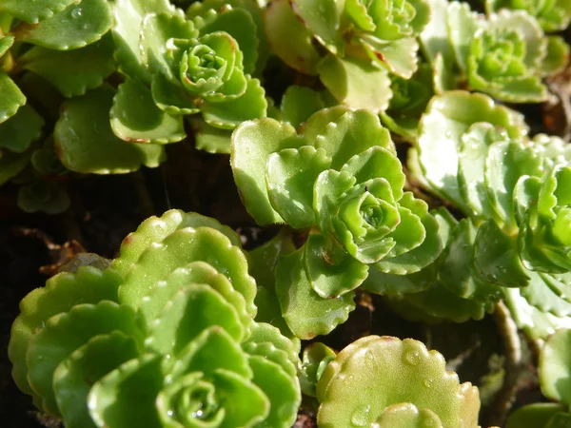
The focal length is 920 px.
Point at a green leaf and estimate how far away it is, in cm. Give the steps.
Location: (181, 258)
Edge pixels: (123, 261), (245, 259)
Size in the image = √((245 - 123)² + (261 - 259)²) = 122 px
Real size ≈ 1.7 cm
Depth = focal length · real size / size in the image = 920 · 1.7 / 122 = 12.8 cm
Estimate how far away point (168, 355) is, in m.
0.12
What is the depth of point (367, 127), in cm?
14.5
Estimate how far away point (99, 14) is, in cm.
15.0
